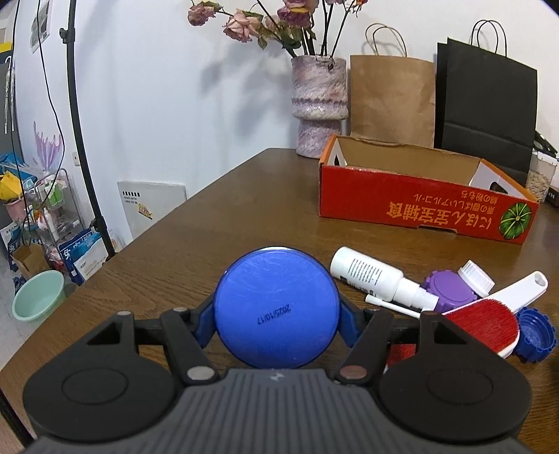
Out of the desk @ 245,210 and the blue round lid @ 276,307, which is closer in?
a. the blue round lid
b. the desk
a
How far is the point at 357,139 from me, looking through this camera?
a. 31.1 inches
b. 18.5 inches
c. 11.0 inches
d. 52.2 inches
b
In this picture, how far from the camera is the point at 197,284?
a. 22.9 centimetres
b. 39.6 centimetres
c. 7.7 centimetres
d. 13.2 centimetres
a
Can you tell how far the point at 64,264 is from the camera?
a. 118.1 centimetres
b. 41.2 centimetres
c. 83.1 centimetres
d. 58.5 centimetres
a
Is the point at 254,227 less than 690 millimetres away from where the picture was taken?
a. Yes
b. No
a
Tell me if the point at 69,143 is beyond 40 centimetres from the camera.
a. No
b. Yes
b
